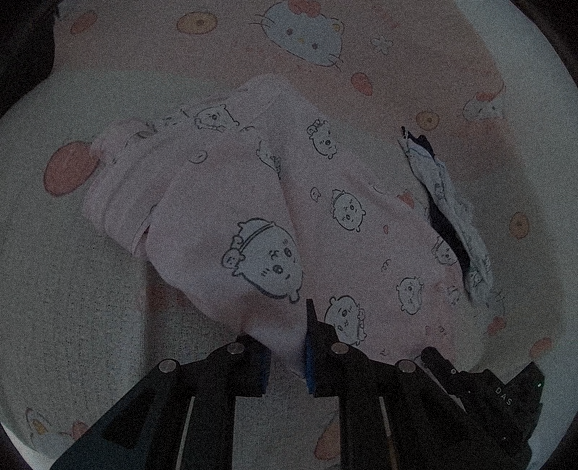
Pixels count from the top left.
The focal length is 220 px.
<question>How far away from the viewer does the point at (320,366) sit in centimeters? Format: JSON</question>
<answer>{"answer_cm": 6.9}</answer>
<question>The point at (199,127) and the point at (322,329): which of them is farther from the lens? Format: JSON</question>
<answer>{"answer": "point at (199,127)"}</answer>
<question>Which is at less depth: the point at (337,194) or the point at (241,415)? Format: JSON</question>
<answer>{"answer": "point at (241,415)"}</answer>
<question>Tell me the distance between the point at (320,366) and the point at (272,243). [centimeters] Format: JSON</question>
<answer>{"answer_cm": 5.4}</answer>
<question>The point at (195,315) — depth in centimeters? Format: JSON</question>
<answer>{"answer_cm": 12.3}</answer>
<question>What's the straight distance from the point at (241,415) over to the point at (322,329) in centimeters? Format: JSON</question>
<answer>{"answer_cm": 8.7}</answer>
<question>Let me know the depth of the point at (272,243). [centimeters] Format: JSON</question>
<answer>{"answer_cm": 9.6}</answer>
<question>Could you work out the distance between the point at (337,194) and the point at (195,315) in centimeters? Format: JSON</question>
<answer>{"answer_cm": 14.2}</answer>
